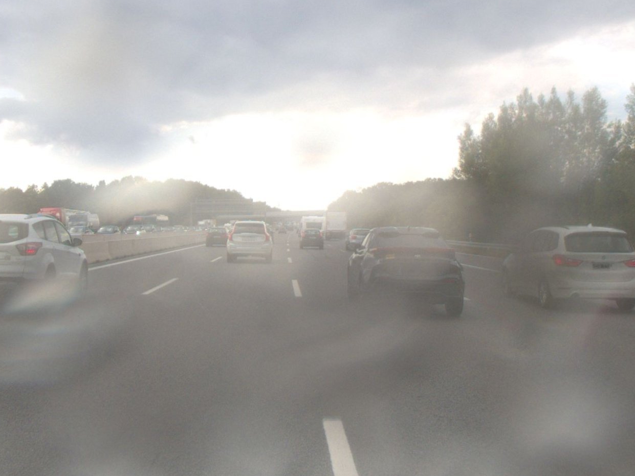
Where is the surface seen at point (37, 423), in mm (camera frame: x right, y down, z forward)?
(-2199, 1384, 6402)

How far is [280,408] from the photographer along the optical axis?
23.3 feet

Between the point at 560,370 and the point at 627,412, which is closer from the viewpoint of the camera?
the point at 627,412

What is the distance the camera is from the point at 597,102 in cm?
5145

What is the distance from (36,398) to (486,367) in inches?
193

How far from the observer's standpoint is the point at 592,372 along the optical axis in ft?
30.5

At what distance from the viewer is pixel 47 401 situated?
7187 millimetres

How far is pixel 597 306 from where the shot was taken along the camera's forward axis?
1529 cm

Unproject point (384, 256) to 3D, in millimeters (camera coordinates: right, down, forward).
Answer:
(1059, 289, 13246)

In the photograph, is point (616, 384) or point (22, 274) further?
point (22, 274)

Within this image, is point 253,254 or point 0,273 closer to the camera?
point 0,273

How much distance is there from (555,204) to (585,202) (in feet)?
5.66

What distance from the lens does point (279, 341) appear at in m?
11.3

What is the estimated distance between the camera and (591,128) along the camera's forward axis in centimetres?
5126

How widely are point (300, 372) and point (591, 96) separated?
46.8 metres

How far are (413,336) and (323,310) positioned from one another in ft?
12.4

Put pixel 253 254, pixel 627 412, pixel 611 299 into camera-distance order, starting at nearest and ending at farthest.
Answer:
pixel 627 412 < pixel 611 299 < pixel 253 254

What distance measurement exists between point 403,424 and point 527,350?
4.66m

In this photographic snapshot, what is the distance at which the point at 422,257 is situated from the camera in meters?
13.2

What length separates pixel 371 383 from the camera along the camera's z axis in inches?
326

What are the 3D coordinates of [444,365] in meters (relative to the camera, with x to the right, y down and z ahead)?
(1.44, 1.38, 9.49)

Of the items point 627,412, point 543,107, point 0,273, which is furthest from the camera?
point 543,107

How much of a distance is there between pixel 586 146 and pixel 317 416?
4790 cm
